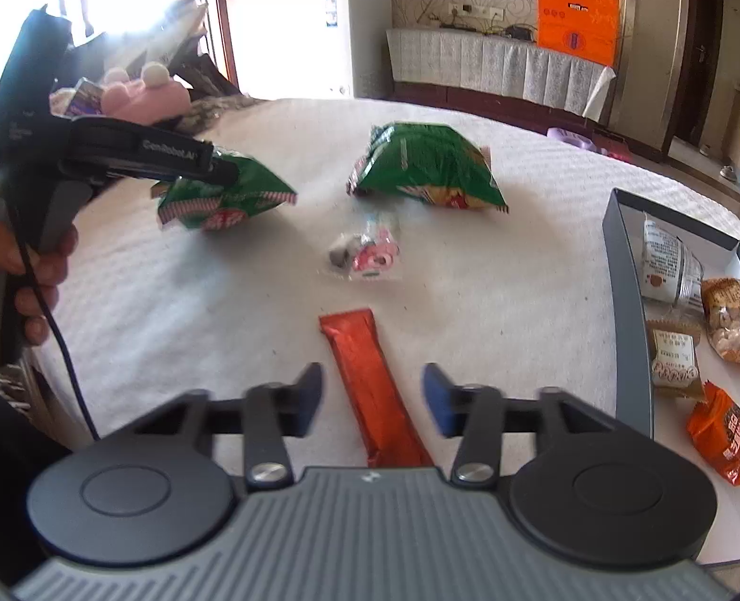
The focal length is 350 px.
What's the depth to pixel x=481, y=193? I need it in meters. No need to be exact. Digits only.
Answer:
0.27
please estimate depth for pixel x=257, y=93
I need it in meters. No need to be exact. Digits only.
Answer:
1.98
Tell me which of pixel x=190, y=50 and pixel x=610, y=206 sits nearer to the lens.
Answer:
pixel x=610, y=206
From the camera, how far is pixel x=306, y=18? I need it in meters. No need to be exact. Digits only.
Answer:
1.44
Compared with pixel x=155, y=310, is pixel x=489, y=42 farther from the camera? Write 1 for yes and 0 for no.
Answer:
1
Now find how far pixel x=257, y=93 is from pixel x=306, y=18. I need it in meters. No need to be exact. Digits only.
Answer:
0.69
